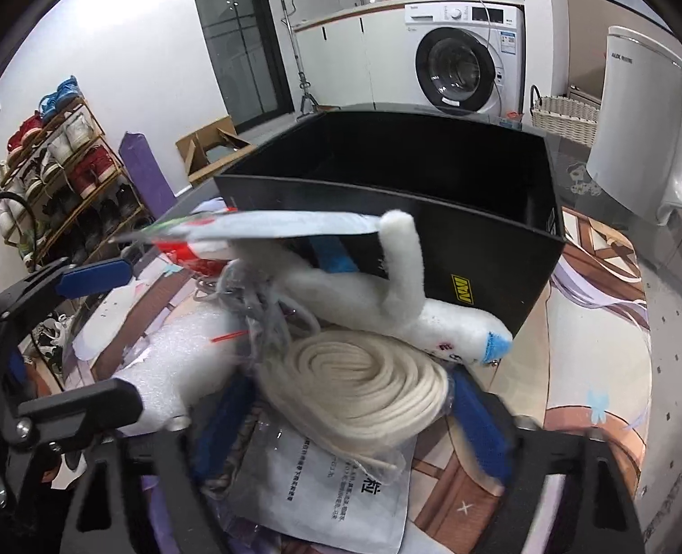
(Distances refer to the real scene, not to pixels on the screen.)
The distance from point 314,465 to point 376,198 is 4 inches.
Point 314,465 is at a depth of 4 inches.
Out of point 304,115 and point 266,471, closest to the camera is point 266,471.
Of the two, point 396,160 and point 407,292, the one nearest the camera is point 407,292.
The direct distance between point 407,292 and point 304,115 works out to 98 inches.
